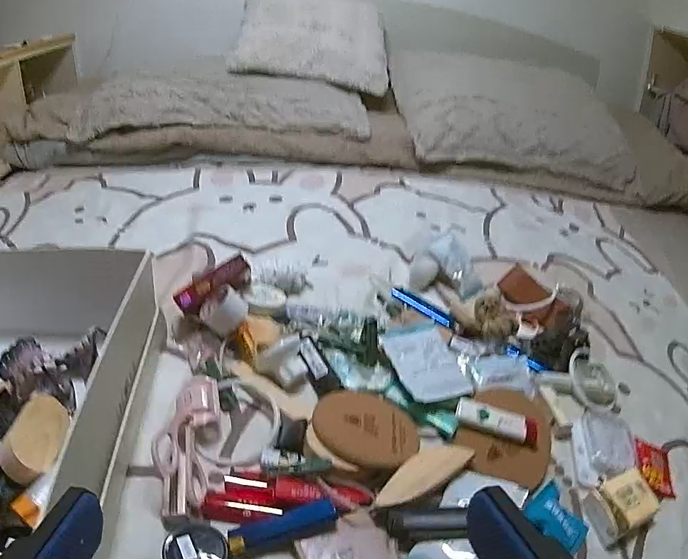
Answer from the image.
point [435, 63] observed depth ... 109 cm
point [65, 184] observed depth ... 75 cm
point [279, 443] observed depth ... 33 cm
